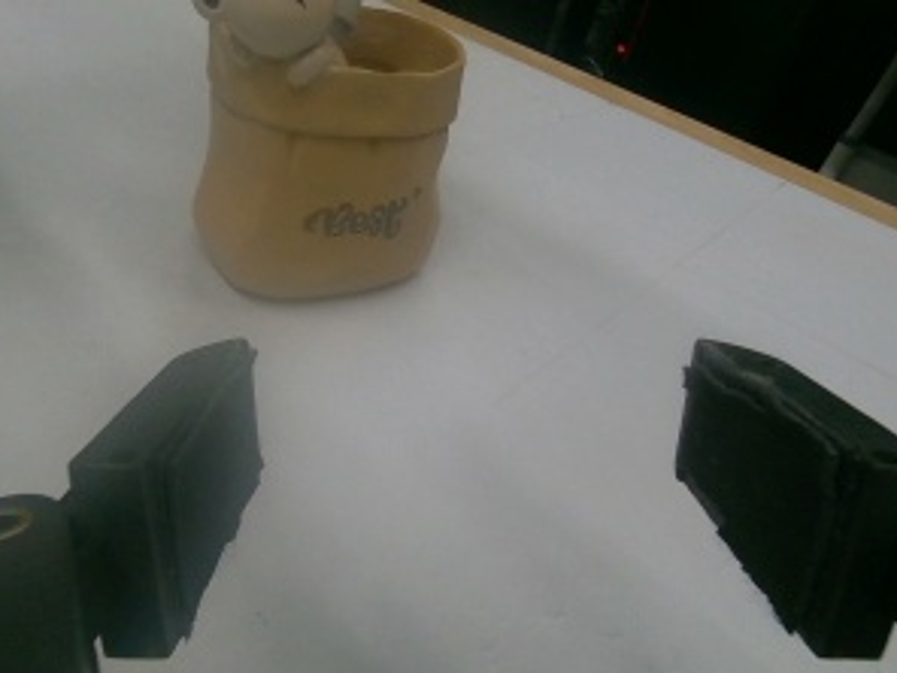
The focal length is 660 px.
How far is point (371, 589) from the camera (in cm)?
15.1
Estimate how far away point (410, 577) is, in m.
0.155
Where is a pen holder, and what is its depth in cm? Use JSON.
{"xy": [316, 201], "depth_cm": 19.9}
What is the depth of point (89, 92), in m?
0.309
